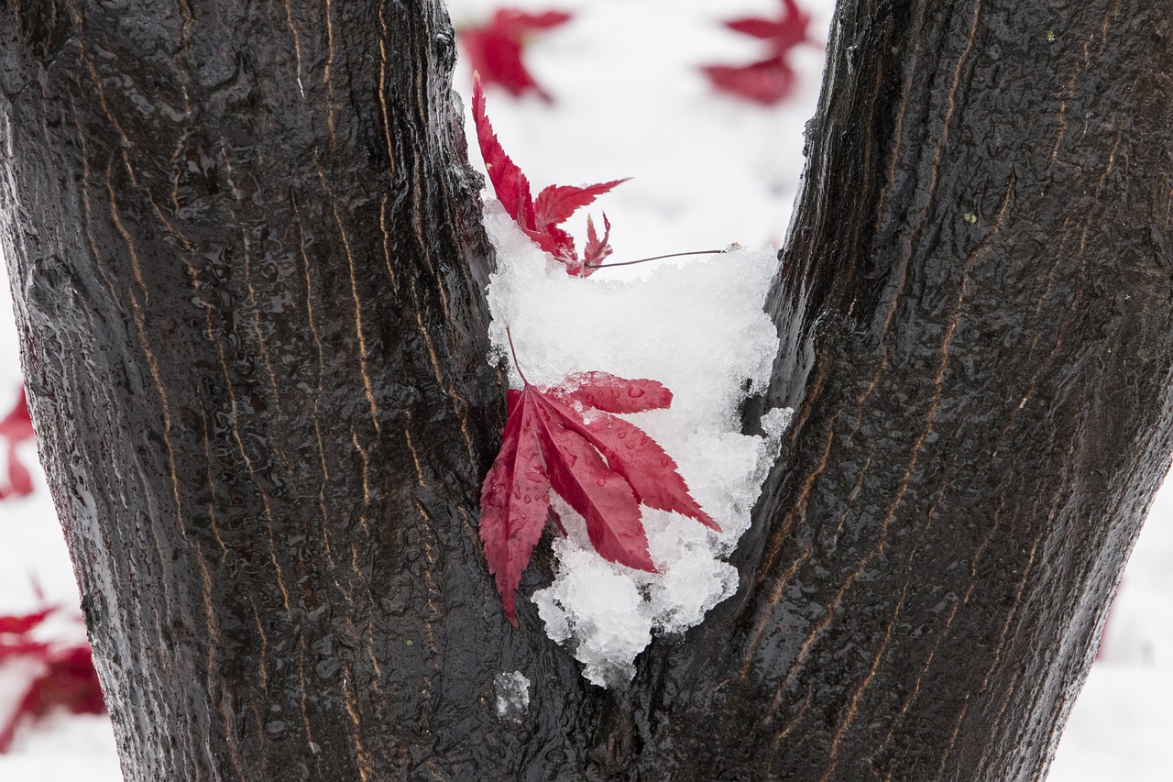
distance camera the blurred red leaf at pixel (507, 47)
(in cm) Reply in plain English.
73.3 cm from the camera.
How far off is the blurred red leaf at pixel (507, 47) from the red maple leaf at pixel (578, 473) (cm)? Reply in plain English.
It's about 42.1 cm.
The clump of snow at pixel (696, 426) width (cm)? Reply in plain English.
roughly 7.7 cm
the red maple leaf at pixel (578, 473) how wide
(in cm) Reply in plain English.
roughly 6.2 cm
